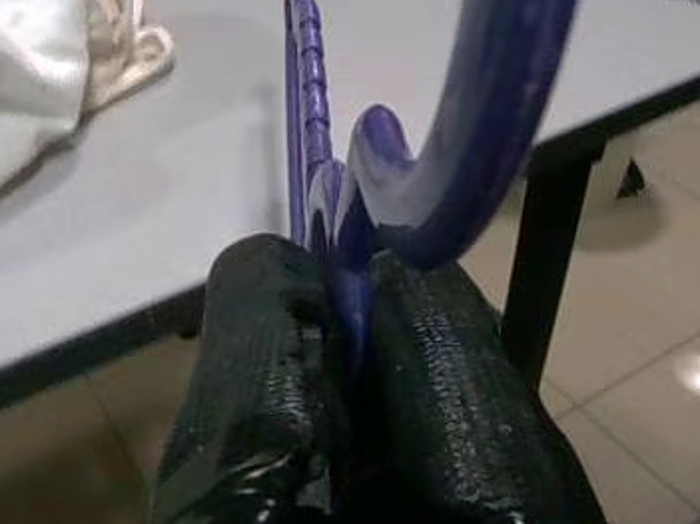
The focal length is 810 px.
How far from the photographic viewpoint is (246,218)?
0.271m

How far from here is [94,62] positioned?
0.312 metres

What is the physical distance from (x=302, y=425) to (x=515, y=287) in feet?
1.550

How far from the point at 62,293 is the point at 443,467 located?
0.204 meters

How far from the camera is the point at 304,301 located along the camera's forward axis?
7.1 cm

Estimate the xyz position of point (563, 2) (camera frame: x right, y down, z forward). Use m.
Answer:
(0.013, -0.016, 0.051)

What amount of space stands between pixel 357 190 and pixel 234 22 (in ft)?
1.126

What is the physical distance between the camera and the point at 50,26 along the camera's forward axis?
0.272m

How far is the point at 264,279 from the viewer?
73 mm

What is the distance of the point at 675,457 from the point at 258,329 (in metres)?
1.108

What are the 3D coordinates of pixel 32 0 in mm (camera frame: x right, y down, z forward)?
(-113, -93, 273)

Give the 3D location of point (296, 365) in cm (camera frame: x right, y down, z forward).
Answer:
(-0.4, 0.8, 6.4)

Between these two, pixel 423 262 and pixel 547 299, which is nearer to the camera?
pixel 423 262

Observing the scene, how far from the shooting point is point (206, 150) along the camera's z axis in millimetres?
304

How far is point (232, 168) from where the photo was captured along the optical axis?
29.4 cm

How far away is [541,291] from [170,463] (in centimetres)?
46.9

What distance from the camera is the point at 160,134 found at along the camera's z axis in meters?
0.312

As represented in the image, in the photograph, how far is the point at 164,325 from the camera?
0.778 feet
